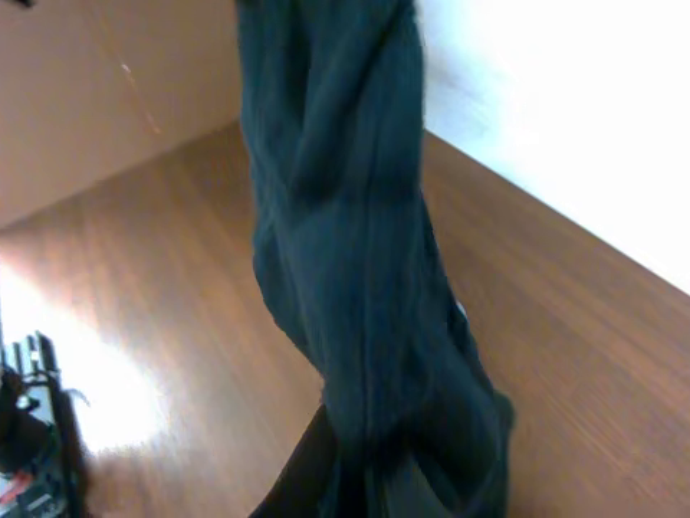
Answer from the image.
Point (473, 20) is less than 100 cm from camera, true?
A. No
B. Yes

B

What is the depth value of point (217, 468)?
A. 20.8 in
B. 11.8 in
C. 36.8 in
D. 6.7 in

A

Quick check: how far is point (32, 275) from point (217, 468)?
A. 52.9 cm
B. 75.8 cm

A

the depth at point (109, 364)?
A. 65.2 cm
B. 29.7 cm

A

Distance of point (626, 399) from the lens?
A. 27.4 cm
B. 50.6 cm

B

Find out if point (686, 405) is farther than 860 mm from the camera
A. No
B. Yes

A

